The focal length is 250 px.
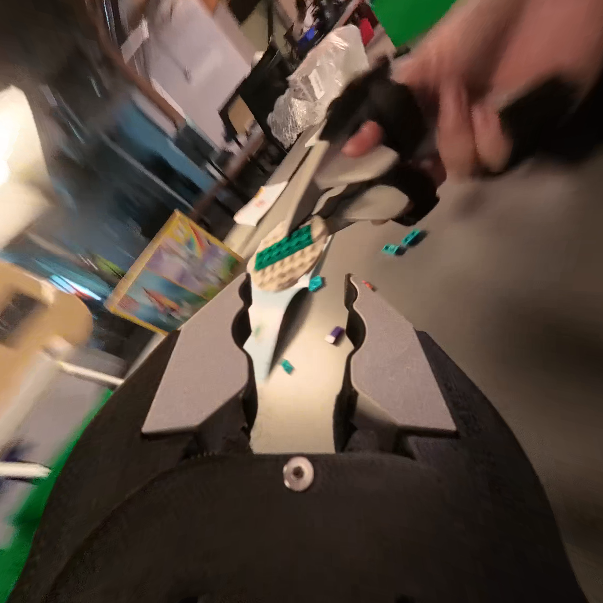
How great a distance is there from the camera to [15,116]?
399 mm

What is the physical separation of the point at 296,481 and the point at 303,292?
255mm

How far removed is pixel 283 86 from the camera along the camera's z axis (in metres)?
1.89

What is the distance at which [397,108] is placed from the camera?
5.72 inches

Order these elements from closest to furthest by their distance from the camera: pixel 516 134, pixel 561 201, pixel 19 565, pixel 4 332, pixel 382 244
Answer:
pixel 516 134 < pixel 561 201 < pixel 382 244 < pixel 19 565 < pixel 4 332

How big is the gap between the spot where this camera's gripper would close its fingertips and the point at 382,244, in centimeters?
13.3

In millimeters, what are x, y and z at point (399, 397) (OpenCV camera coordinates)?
(27, 26, 70)

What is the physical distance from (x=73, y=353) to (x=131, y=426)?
42.3cm

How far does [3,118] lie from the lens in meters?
0.38

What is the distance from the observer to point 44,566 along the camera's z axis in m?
0.04

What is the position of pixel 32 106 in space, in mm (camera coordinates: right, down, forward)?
(-3397, -2461, 3194)

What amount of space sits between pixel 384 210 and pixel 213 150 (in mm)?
2244

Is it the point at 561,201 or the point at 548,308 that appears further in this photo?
the point at 561,201

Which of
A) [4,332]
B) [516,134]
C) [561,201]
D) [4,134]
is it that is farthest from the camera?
[4,134]

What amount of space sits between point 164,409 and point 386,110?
7.12 inches

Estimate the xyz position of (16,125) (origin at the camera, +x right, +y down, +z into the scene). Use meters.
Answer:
(-0.468, -0.289, 0.415)

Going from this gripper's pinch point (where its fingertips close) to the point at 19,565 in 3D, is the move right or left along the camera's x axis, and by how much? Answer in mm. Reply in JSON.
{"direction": "left", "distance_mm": 304}

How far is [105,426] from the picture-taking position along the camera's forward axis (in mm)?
62

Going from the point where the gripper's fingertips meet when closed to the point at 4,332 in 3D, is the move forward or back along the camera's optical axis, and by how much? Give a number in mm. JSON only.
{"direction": "forward", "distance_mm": 189}

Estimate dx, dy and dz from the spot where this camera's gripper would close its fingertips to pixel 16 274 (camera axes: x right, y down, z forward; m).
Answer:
(-0.398, -0.023, 0.202)

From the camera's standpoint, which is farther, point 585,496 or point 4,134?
point 4,134

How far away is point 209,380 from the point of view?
7.3 cm

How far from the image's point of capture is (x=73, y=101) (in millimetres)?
3919

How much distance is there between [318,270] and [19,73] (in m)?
5.40

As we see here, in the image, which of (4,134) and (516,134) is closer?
(516,134)

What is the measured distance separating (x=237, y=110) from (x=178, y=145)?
0.84m

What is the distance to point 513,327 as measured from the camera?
0.14 metres
